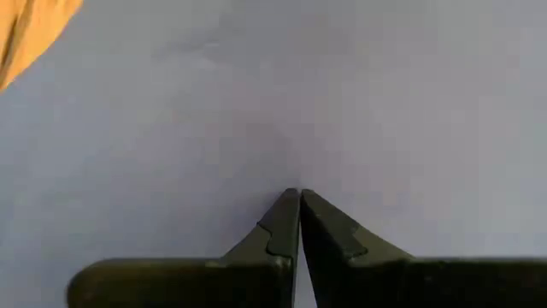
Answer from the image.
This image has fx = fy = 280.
<question>To get my fingers lined up with the top blue sheet at pixel (255, 111), which way and how far do I move sideways? (Unit: m)</question>
<answer>0.017 m left</answer>
<question>Identify whether the orange sheet at pixel (25, 31) is left or right of the gripper in the image.</question>
<answer>left</answer>
<question>At what distance from the camera does the orange sheet at pixel (25, 31) appear? (Unit: m)</question>
<answer>0.089 m</answer>
<question>How far past the fingertips, in the pointing direction, is the top blue sheet at pixel (255, 111)? (Unit: m)</question>
<answer>0.005 m</answer>
